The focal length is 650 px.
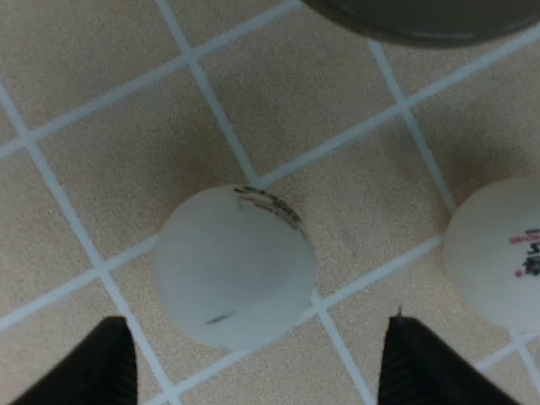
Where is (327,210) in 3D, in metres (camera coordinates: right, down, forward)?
(0.016, 0.002, 0.183)

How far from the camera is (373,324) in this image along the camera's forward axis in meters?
0.187

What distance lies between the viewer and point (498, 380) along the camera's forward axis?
194mm

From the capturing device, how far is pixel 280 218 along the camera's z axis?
0.487ft

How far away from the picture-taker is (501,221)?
16.0cm

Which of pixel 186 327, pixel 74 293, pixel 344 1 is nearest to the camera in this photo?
pixel 344 1

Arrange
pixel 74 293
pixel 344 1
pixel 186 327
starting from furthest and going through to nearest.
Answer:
pixel 74 293
pixel 186 327
pixel 344 1

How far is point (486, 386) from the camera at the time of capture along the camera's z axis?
91mm

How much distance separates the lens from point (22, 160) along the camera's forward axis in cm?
16.7

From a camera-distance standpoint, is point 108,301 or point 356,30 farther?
point 108,301

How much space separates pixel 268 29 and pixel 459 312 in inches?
3.83

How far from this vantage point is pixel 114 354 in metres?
0.099

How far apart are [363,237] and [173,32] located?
0.251 ft

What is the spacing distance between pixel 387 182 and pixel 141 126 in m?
0.070

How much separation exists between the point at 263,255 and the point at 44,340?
2.70 inches

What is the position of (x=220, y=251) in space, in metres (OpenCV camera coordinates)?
(-0.011, 0.011, 0.141)

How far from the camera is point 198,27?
174 millimetres

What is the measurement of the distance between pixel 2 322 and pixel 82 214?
34mm

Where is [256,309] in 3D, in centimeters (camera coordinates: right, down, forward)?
(-0.3, 2.3, 14.2)

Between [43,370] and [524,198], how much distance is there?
130mm

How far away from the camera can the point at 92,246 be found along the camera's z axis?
171mm

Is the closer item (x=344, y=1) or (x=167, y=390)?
(x=344, y=1)

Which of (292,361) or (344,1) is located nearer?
(344,1)
